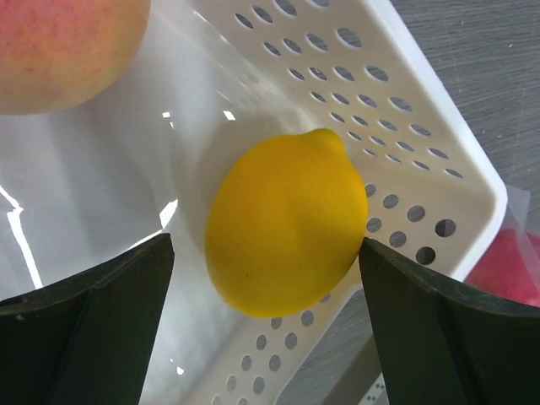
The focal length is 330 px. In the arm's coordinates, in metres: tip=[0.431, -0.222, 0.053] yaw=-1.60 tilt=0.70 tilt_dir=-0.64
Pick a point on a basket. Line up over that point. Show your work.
Basket: at (130, 164)
Spot straight below the gripper: (265, 241)
Error right in the image ~ -0.051 m
Error up in the image ~ 0.034 m
Image right, in the arm's axes = (cos(yaw), sin(yaw)) = (cos(-1.60), sin(-1.60)) = (-0.029, -1.000)
Image up, in the arm's axes = (-sin(yaw), cos(yaw)) = (1.000, -0.029)
Move = error right * image right + error up * image up = -0.051 * (-0.029, -1.000) + 0.034 * (1.000, -0.029) = (0.035, 0.050) m
Target = tip + move = (0.431, -0.222) + (0.035, 0.050) = (0.466, -0.172) m
Length of the move = sqrt(0.035**2 + 0.050**2) = 0.061 m
Lined up before moving (within 0.02 m)? 0.061 >= 0.02, so no
